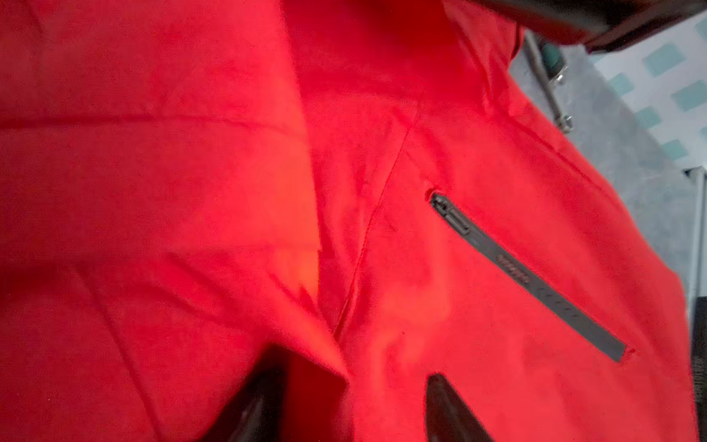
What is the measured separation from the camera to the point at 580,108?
33.6cm

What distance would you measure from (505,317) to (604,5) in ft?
0.454

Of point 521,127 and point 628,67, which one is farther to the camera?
point 628,67

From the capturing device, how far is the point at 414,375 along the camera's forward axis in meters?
0.136

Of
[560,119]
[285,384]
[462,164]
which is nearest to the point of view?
[285,384]

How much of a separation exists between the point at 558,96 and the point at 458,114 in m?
0.210

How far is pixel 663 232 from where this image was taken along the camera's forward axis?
332 millimetres

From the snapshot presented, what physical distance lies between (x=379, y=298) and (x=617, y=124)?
0.413m

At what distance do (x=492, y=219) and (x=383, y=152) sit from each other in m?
0.083

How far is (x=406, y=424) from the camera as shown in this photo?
0.422 ft

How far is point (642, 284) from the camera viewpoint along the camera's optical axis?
8.57 inches

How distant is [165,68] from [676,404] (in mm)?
338

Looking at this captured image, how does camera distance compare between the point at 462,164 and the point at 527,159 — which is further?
the point at 527,159

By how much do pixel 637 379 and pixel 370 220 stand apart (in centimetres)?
21.9

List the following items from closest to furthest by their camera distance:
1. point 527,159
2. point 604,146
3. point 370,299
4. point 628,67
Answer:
point 370,299, point 527,159, point 604,146, point 628,67

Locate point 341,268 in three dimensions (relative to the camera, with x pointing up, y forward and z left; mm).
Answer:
(-20, 132, 6)

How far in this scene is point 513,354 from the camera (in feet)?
0.532

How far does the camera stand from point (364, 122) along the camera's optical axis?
0.504 feet

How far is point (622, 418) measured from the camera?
0.182m

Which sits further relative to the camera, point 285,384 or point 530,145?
point 530,145

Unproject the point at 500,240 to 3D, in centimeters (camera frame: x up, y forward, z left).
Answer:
(-1.2, 18.2, -9.1)

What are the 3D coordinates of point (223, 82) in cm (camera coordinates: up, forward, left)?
(3.3, 7.4, 3.3)

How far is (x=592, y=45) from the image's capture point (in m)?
0.112
